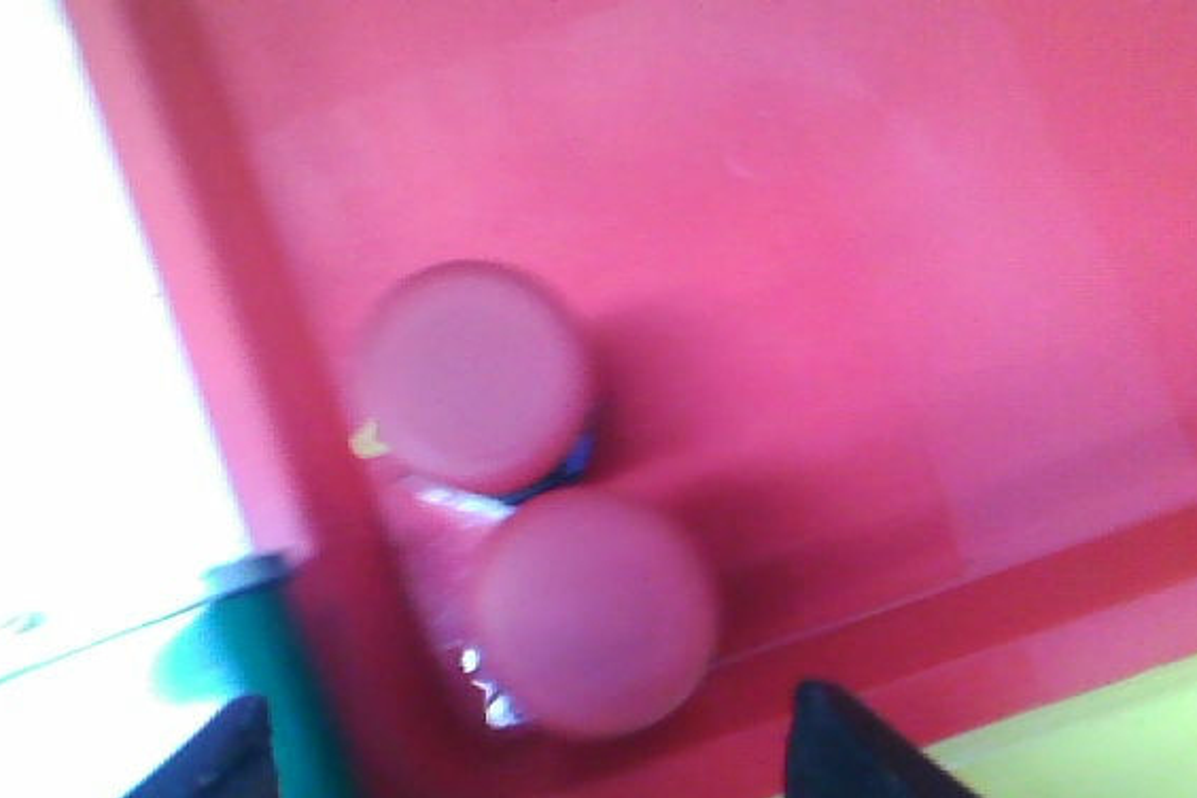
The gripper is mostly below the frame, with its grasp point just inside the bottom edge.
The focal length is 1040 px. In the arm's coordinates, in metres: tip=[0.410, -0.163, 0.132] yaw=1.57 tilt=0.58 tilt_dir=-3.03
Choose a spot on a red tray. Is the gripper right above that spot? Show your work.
Red tray: pixel (879, 249)
Spot straight below the gripper: (560, 758)
Error right in the image ≈ 0.069 m
Error up in the image ≈ 0.102 m
Image right, in the arm's axes = (cos(yaw), sin(yaw)) = (cos(1.57), sin(1.57)) = (0.001, 1.000)
Image up, in the arm's axes = (-sin(yaw), cos(yaw)) = (-1.000, 0.001)
Move = error right × image right + error up × image up = 0.069 × (0.001, 1.000) + 0.102 × (-1.000, 0.001) = (-0.102, 0.069) m
New position = tip + move = (0.410, -0.163) + (-0.102, 0.069) = (0.308, -0.094) m
Distance to move = √((-0.102)² + 0.069²) = 0.123 m
Lined up (within 0.02 m)? 0.123 ≥ 0.02, so no
